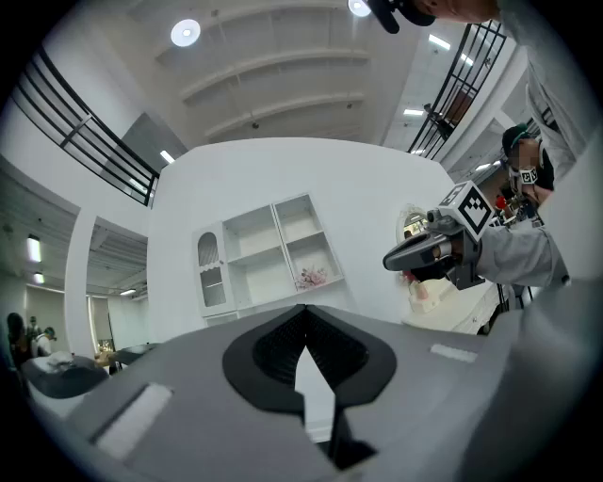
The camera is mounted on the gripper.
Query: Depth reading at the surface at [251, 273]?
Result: Measured from the camera, the surface at [251, 273] is 108.9 cm away.
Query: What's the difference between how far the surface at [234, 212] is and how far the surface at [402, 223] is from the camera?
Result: The camera's distance to the surface at [234, 212] is greater than its distance to the surface at [402, 223] by 17.8 cm.
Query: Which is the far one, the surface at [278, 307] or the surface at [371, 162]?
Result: Of the pair the surface at [278, 307] and the surface at [371, 162], the one farther out is the surface at [371, 162].
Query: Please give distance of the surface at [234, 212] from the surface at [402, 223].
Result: distance from the surface at [234, 212] to the surface at [402, 223] is roughly 151.9 cm
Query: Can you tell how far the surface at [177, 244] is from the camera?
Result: Measured from the camera, the surface at [177, 244] is 121.0 cm away.
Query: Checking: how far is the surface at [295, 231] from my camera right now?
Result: The camera's distance to the surface at [295, 231] comes out to 116.1 cm.
